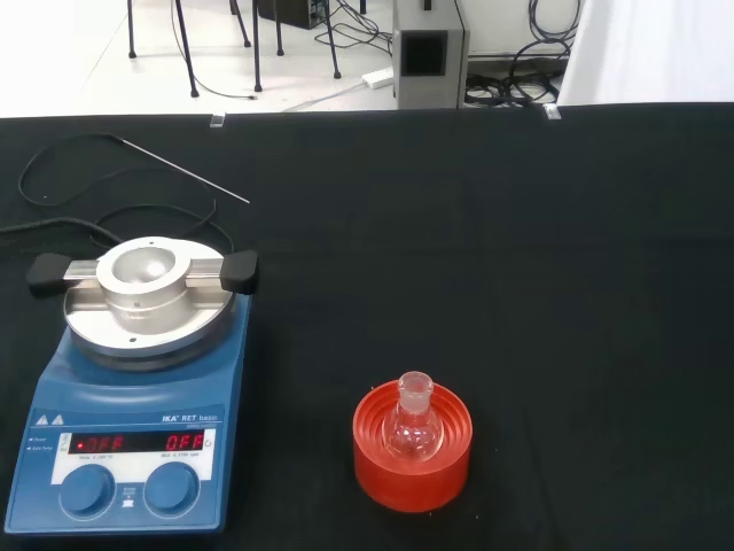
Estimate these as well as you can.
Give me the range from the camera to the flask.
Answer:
In camera coordinates, the flask has a depth of 541 millimeters.
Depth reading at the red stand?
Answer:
The red stand is at a depth of 530 millimeters.
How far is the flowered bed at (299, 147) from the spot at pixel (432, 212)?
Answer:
I don't see the flowered bed anywhere in the frame.
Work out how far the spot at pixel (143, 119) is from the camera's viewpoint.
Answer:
The estimated depth of the spot at pixel (143, 119) from the camera is 1041 millimeters.
